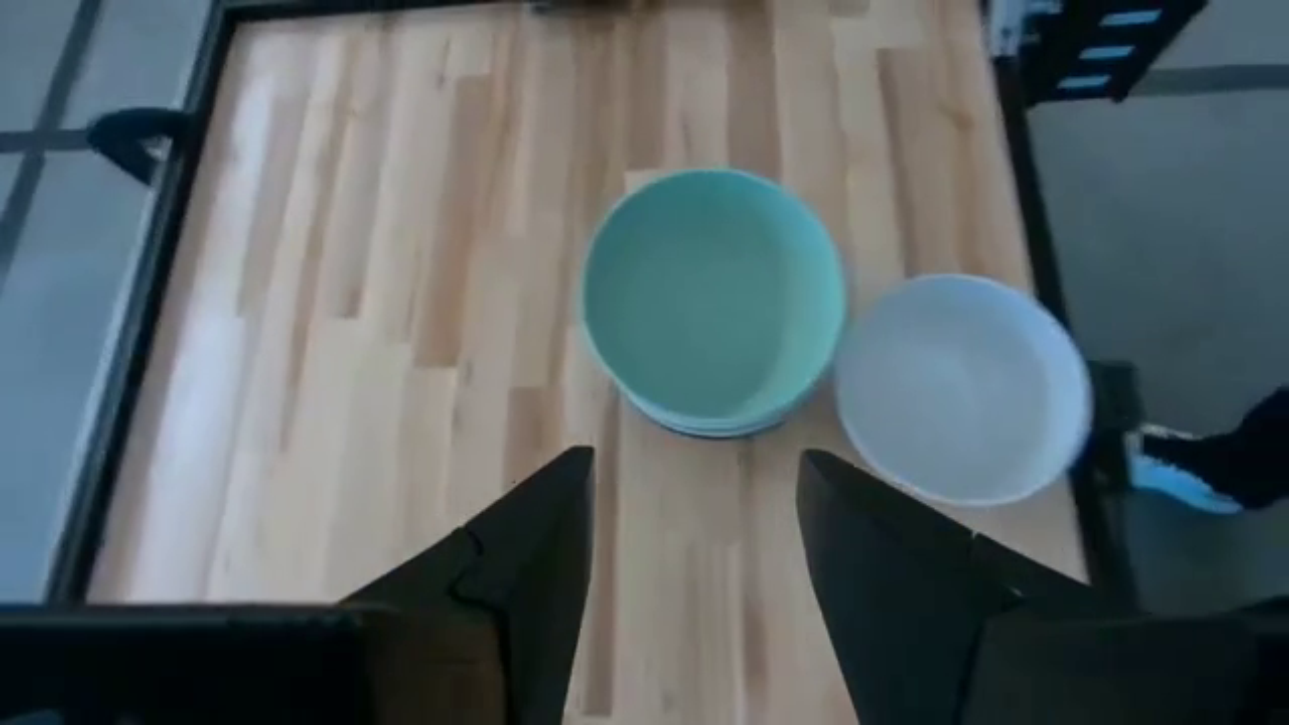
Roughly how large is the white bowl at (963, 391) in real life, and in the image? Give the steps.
Physical span ≈ 15.4 cm
Opposite edges: (836, 390), (1088, 390)
Span in pixels = 1088 - 836 = 252 px
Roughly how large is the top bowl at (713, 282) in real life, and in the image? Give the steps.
Physical span ≈ 14.2 cm
Opposite edges: (583, 301), (844, 301)
Span in pixels = 844 - 583 = 261 px
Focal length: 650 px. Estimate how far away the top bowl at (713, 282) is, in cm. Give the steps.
Depth = focal length × physical span / span in pixels = 650 × 14.2 / 261 = 35.4 cm
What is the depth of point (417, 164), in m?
0.591
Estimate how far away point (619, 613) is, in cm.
45.6
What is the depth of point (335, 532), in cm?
49.2
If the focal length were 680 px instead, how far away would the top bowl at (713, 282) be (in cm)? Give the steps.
Depth = focal length × physical span / span in pixels = 680 × 14.2 / 261 = 37.0 cm
